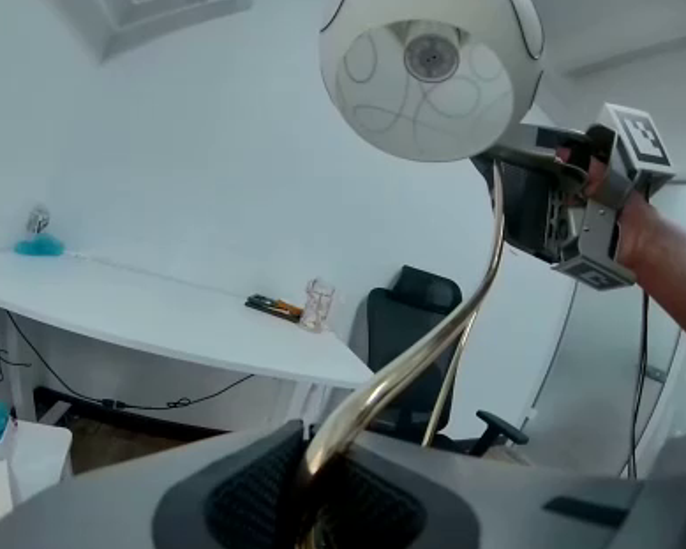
The point at (385,237) and the point at (536,272) differ in depth, and the closer of them is the point at (385,237).
The point at (360,173) sits 1.154 metres from the camera.
The depth gap between the point at (207,166) and the farther point at (394,172) is 0.300 metres.
The point at (277,172) lies at roughly 1.021 metres from the camera.
Measured from the camera, the point at (316,145) is 1.067 metres away.
The real-world distance between the point at (277,172) and the point at (360,173) is approximately 0.365 metres.
